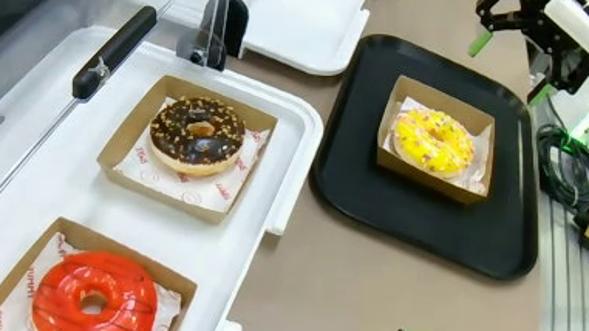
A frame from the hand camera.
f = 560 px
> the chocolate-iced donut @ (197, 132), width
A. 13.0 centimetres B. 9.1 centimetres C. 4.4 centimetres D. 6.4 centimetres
B
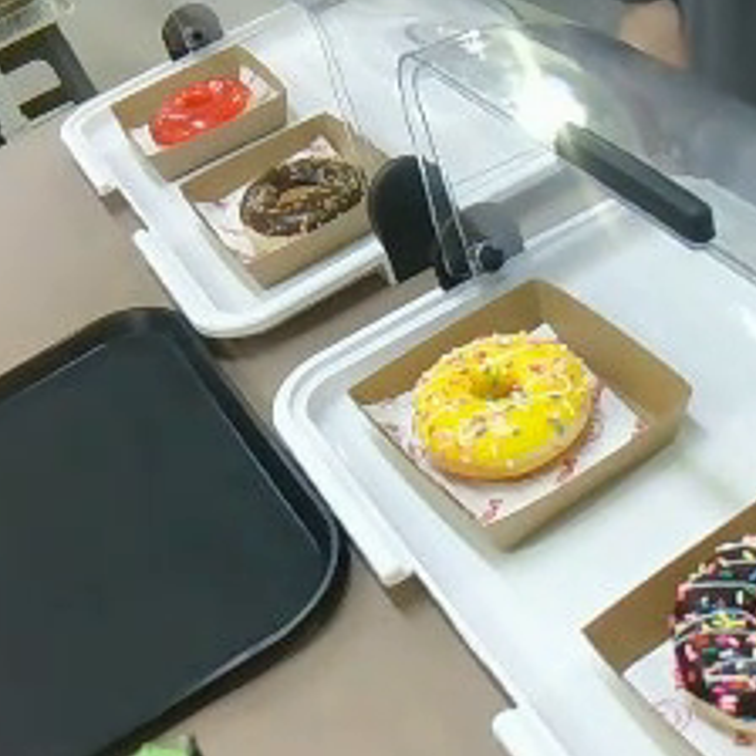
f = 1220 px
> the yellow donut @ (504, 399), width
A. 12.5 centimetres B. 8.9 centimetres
B
